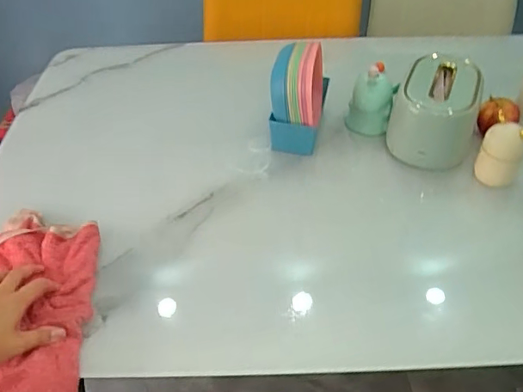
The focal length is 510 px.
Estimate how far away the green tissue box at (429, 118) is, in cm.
82.9
